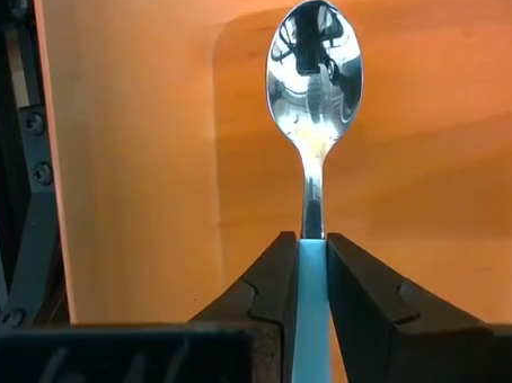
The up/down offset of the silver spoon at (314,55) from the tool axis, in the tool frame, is 2.1 in up.
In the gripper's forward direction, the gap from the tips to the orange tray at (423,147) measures 1.0 in.
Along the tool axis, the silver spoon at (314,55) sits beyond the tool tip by 0.4 in.
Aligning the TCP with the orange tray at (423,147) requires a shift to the right.
